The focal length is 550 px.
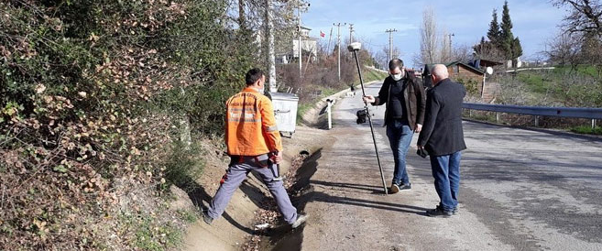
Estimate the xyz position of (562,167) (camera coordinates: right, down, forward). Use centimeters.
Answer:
(431, 69, 918)

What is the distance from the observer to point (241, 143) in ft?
20.3

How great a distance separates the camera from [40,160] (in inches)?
148

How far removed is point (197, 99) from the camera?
9703 millimetres

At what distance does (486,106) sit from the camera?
75.7 ft

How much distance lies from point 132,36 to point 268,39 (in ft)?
23.8

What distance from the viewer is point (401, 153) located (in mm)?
7369

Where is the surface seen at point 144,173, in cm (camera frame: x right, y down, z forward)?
(-137, 42, 480)

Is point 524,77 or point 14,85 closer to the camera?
point 14,85

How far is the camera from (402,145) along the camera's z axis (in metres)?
7.35

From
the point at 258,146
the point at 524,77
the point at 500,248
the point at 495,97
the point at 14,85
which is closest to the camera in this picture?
the point at 14,85

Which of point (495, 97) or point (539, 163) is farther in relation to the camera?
point (495, 97)

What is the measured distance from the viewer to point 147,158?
474cm

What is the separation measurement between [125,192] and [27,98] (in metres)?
1.29

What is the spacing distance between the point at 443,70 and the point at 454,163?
1.06 meters

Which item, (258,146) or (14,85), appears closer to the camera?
(14,85)

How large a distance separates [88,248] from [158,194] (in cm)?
192

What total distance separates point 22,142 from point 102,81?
0.72 metres

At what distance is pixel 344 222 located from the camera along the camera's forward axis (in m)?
6.36

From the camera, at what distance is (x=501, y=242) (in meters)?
5.35

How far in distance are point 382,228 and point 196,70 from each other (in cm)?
343

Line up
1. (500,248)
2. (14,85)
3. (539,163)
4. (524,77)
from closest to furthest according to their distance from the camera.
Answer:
(14,85) < (500,248) < (539,163) < (524,77)

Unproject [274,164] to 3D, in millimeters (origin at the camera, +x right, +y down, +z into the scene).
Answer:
(-304, 444, 6278)
